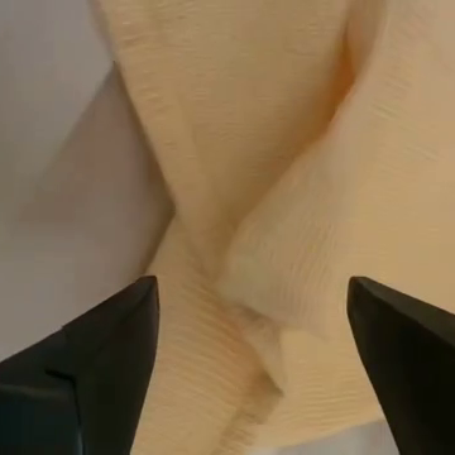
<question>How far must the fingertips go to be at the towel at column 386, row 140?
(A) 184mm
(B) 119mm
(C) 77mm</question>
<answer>(B) 119mm</answer>
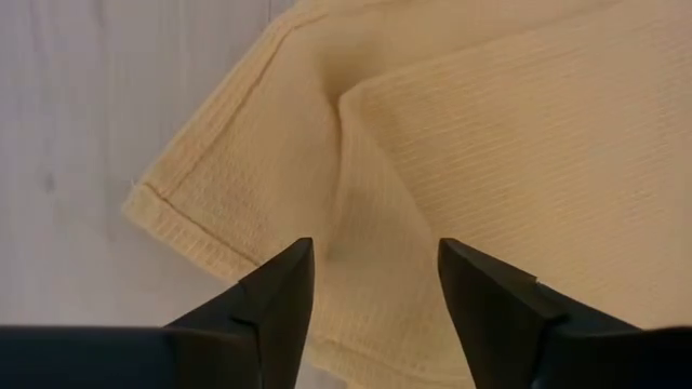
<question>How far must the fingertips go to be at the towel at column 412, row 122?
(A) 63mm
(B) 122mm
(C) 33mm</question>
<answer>(A) 63mm</answer>
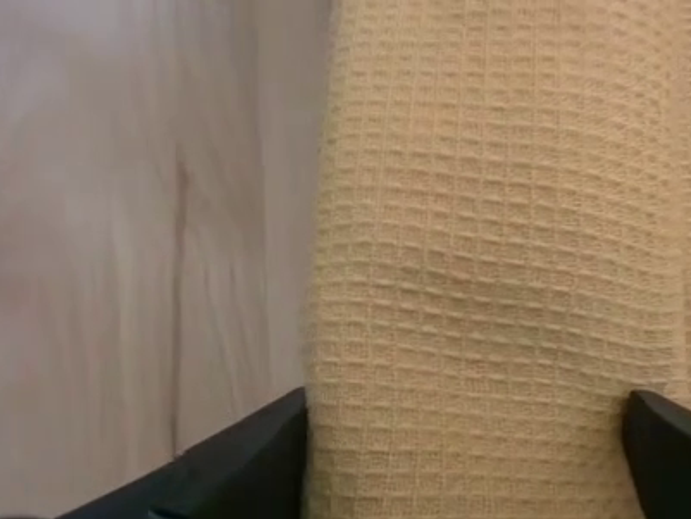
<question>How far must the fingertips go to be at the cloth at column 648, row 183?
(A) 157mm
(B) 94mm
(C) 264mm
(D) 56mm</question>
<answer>(D) 56mm</answer>
